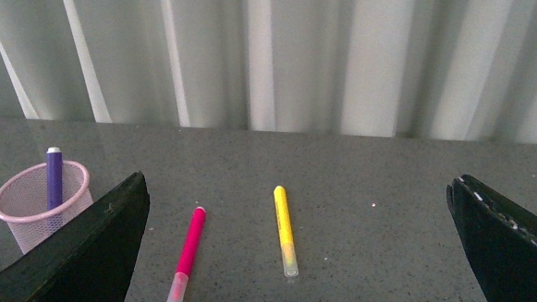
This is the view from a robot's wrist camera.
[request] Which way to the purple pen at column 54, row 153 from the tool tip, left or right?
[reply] Left.
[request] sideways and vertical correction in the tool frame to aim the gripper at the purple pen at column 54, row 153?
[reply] 238 mm left and 180 mm down.
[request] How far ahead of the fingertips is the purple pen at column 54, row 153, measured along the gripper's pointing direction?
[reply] 242 mm.
